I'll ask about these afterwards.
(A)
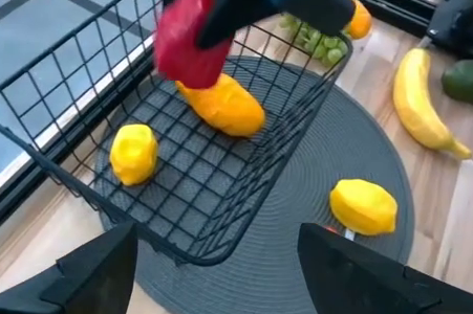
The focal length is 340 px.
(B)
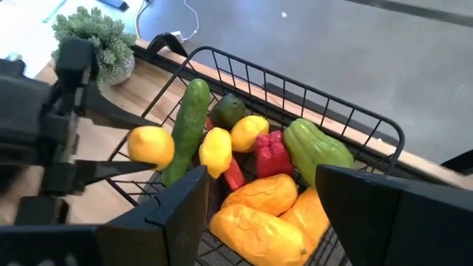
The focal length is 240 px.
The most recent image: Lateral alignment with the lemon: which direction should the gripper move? left
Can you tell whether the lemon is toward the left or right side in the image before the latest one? left
